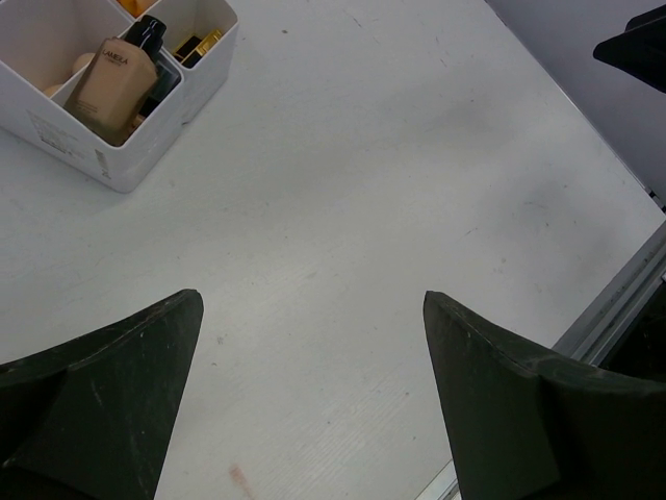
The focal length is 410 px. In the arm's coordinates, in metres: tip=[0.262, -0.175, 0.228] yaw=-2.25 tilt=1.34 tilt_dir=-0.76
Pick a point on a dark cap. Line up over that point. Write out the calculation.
Dark cap: at (147, 32)
Where the gripper would land: (232, 380)
Error right in the image ≈ -0.102 m
Error up in the image ≈ 0.227 m
Image right, in the arm's axes = (cos(yaw), sin(yaw)) = (cos(-2.25), sin(-2.25)) = (-0.628, -0.778)
Image up, in the arm's axes = (-sin(yaw), cos(yaw)) = (0.778, -0.628)
Move = error right * image right + error up * image up = -0.102 * (-0.628, -0.778) + 0.227 * (0.778, -0.628) = (0.241, -0.063) m
Goal = tip + move = (0.262, -0.175) + (0.241, -0.063) = (0.503, -0.238) m
Length of the move = sqrt(0.241^2 + (-0.063)^2) = 0.249 m
Lined up before the move (within 0.02 m)? 0.249 >= 0.02, so no
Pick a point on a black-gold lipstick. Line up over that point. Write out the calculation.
Black-gold lipstick: at (198, 47)
Where the gripper would land: (232, 380)
Error right in the image ≈ -0.071 m
Error up in the image ≈ 0.284 m
Image right, in the arm's axes = (cos(yaw), sin(yaw)) = (cos(-2.25), sin(-2.25)) = (-0.628, -0.778)
Image up, in the arm's axes = (-sin(yaw), cos(yaw)) = (0.778, -0.628)
Move = error right * image right + error up * image up = -0.071 * (-0.628, -0.778) + 0.284 * (0.778, -0.628) = (0.266, -0.123) m
Goal = tip + move = (0.262, -0.175) + (0.266, -0.123) = (0.528, -0.298) m
Length of the move = sqrt(0.266^2 + (-0.123)^2) = 0.293 m
Lined up before the move (within 0.02 m)? 0.293 >= 0.02, so no
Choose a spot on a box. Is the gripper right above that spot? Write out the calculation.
Box: at (104, 167)
Where the gripper would land: (232, 380)
Error right in the image ≈ -0.122 m
Error up in the image ≈ 0.147 m
Image right, in the arm's axes = (cos(yaw), sin(yaw)) = (cos(-2.25), sin(-2.25)) = (-0.628, -0.778)
Image up, in the arm's axes = (-sin(yaw), cos(yaw)) = (0.778, -0.628)
Move = error right * image right + error up * image up = -0.122 * (-0.628, -0.778) + 0.147 * (0.778, -0.628) = (0.191, 0.003) m
Goal = tip + move = (0.262, -0.175) + (0.191, 0.003) = (0.453, -0.172) m
Length of the move = sqrt(0.191^2 + 0.003^2) = 0.191 m
Lined up (within 0.02 m)? 0.191 >= 0.02, so no
